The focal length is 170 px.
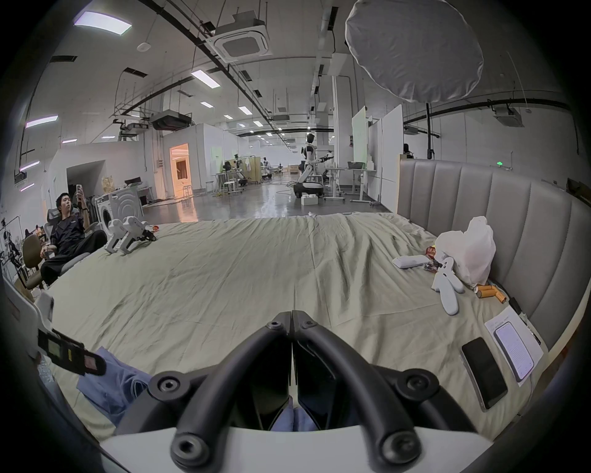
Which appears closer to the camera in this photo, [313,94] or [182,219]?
[182,219]

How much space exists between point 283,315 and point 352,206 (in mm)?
3419

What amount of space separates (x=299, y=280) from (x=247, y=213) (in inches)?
119.06

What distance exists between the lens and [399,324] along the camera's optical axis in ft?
0.953

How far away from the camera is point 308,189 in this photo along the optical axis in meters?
3.820

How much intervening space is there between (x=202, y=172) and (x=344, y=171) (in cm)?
520.5

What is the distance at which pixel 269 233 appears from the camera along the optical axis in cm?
78.7

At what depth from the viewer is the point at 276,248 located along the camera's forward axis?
2.117 ft

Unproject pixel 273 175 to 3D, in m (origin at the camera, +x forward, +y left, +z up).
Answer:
(6.506, 0.871, 2.413)

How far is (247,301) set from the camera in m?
0.385

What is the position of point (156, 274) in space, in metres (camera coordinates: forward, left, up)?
(0.472, 0.482, -0.128)

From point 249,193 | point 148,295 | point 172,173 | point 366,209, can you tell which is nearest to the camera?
point 148,295

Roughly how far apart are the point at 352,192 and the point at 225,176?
4.427 meters

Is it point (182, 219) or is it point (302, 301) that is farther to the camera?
point (182, 219)

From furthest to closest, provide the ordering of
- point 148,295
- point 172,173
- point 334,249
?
point 172,173 > point 334,249 > point 148,295

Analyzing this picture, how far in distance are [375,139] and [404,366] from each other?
389.4cm

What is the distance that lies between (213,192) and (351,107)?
5664mm

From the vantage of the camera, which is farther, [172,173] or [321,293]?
[172,173]

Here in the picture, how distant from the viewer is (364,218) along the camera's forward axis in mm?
907

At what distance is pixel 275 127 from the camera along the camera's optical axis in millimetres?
6259

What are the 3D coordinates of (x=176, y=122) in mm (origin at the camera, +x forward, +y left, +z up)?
(4604, 4485, 4309)

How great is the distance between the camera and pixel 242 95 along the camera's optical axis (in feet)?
16.641

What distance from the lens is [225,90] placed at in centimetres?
463.5
